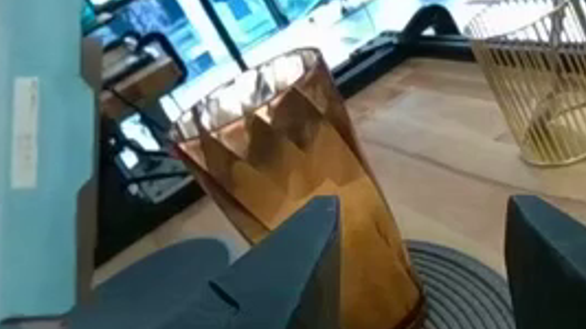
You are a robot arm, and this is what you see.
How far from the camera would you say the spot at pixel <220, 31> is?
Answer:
375.4 centimetres
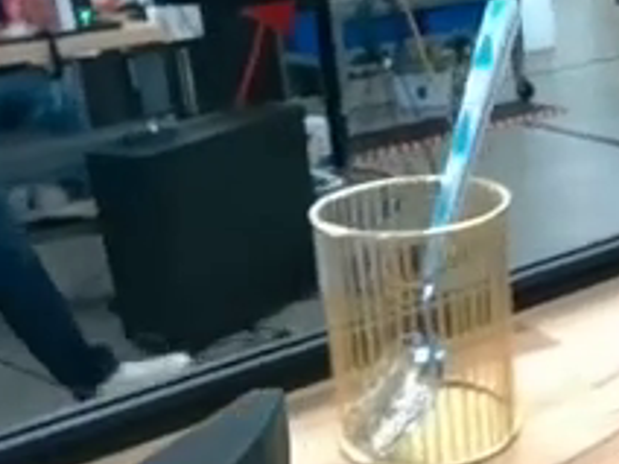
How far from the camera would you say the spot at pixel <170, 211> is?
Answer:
275.7 centimetres
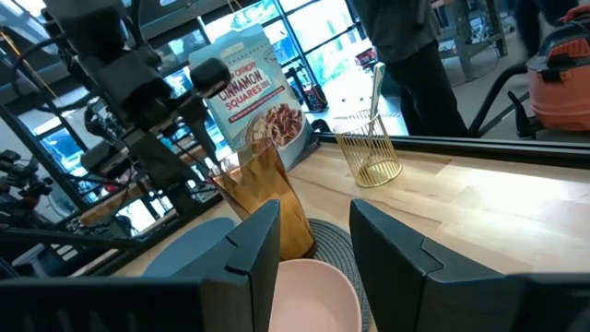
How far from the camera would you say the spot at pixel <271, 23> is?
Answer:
386.7 centimetres
